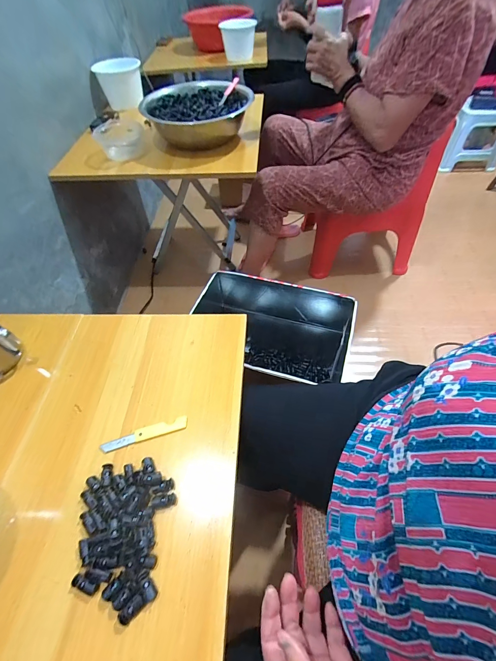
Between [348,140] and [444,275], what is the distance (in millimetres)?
701

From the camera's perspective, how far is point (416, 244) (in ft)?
4.602

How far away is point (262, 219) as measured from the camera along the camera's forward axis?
0.985 metres

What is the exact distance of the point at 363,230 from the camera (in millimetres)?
1161

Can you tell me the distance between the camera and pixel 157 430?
1.324 feet

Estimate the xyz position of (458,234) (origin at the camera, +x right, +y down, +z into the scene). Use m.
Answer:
(1.005, -0.447, 1.464)

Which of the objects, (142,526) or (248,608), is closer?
(142,526)

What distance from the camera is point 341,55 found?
852mm

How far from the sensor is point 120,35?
4.228 ft

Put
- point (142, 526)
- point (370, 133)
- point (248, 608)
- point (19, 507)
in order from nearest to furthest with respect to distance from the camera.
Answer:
point (142, 526)
point (19, 507)
point (248, 608)
point (370, 133)

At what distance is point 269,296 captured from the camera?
977mm

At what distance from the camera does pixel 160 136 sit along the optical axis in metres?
0.909

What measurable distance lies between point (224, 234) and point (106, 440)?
130.9cm

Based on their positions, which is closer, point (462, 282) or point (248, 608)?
point (248, 608)

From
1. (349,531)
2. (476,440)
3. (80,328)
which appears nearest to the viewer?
(476,440)

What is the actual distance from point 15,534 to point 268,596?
301 millimetres

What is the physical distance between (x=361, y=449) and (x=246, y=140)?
975 millimetres

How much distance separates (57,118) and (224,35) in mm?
877

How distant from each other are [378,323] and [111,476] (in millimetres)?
1029

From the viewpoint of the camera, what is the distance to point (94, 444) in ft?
1.301

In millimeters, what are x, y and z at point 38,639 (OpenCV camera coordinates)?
(-208, 308, 274)

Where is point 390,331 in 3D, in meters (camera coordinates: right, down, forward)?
(0.524, 0.011, 1.104)

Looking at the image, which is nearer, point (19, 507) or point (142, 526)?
point (142, 526)
